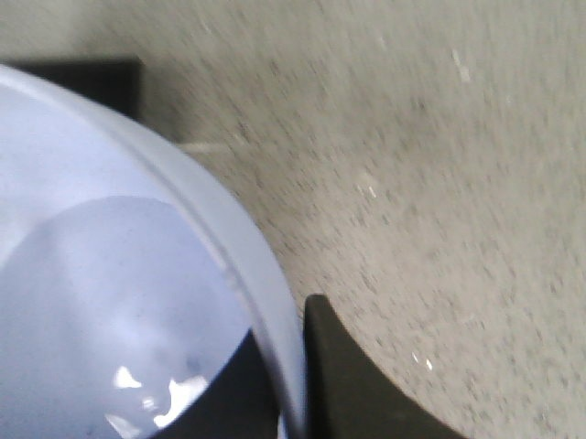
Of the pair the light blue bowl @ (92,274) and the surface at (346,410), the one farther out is the light blue bowl @ (92,274).
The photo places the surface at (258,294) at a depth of 9 centimeters.
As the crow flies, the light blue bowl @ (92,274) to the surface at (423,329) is 18 centimeters.
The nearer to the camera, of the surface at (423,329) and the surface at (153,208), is the surface at (153,208).
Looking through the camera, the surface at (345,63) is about 28 centimeters away.
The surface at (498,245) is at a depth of 25 centimeters.
